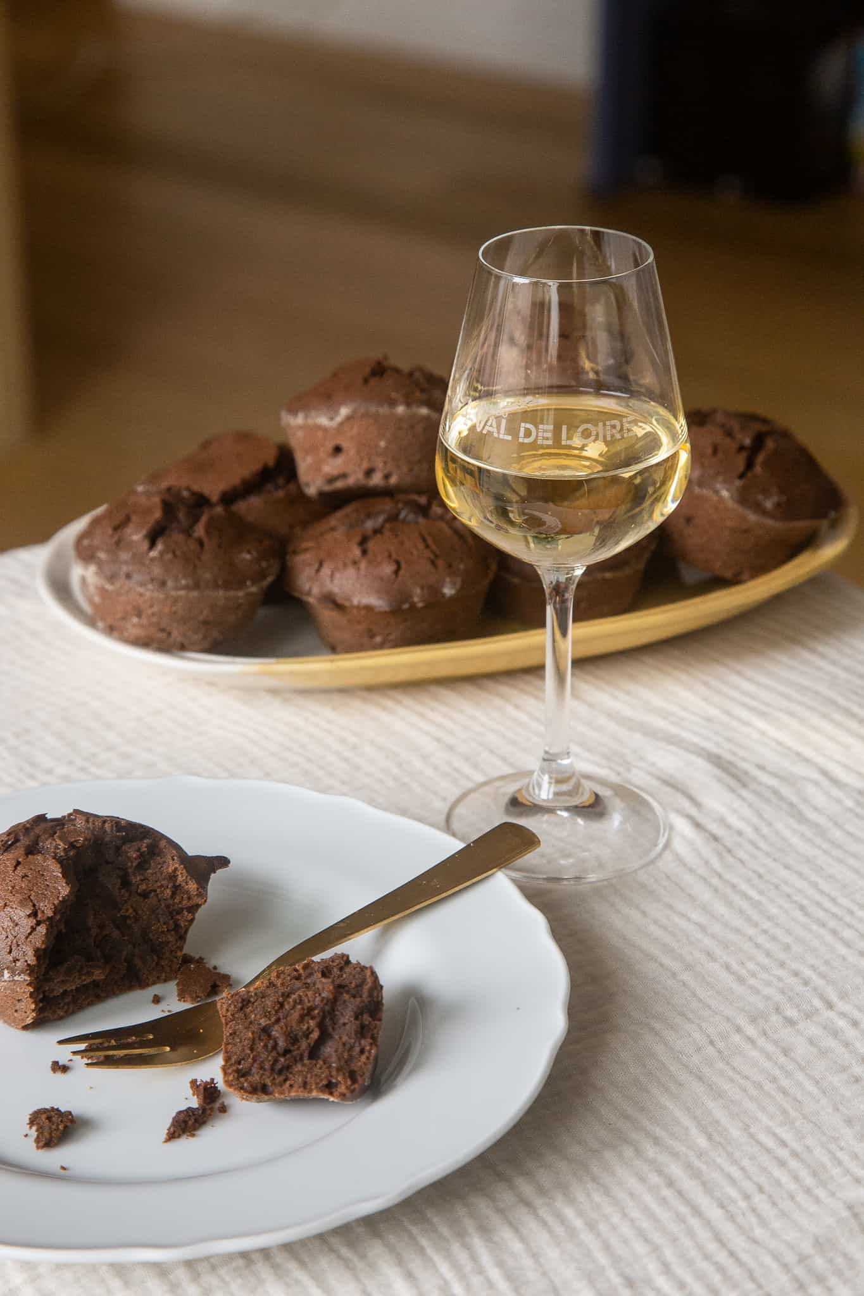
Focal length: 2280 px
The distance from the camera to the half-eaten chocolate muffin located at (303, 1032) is 22.2 in.
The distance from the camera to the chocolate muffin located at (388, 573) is 31.1 in.
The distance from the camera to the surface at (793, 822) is 27.4 in.
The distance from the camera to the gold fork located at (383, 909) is 24.4 in.
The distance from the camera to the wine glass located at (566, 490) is 25.2 in.
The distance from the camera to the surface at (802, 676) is 31.0 in.
